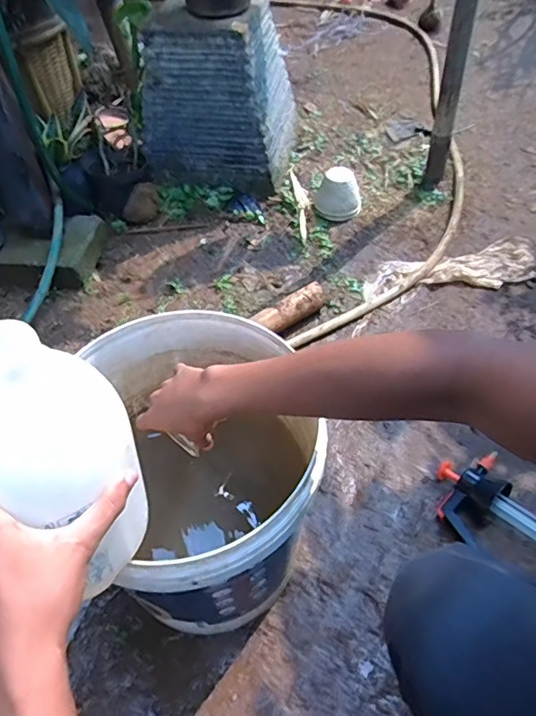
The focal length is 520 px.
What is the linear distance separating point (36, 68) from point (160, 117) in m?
0.322

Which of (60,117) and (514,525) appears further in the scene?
(60,117)

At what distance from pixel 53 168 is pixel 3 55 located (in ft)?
0.855

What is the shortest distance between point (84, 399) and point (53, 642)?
14.9cm

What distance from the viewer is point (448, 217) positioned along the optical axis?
139.3 cm

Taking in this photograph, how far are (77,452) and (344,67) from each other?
2.221 meters

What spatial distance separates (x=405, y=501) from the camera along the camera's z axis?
89.0cm

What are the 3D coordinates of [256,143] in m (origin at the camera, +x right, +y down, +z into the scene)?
(-0.033, -0.586, 1.399)

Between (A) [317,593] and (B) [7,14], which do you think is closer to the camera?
(A) [317,593]

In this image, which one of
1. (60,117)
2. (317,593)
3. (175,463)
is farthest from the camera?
(60,117)

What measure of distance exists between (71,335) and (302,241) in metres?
0.625

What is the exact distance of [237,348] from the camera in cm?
69.1

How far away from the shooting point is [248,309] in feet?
3.991

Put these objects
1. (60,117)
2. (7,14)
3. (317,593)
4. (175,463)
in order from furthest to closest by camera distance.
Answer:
(60,117)
(7,14)
(317,593)
(175,463)

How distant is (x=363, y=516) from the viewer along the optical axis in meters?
0.874

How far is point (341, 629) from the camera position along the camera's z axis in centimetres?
76.6

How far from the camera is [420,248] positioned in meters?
1.338

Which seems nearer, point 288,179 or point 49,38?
point 49,38

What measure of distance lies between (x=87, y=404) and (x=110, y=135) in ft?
4.782

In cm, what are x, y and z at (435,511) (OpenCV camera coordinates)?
(27.3, 24.9, 86.8)

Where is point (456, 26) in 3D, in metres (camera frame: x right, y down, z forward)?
(0.424, -0.751, 1.158)

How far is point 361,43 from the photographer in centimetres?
228.3

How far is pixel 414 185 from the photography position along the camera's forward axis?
149.3 cm
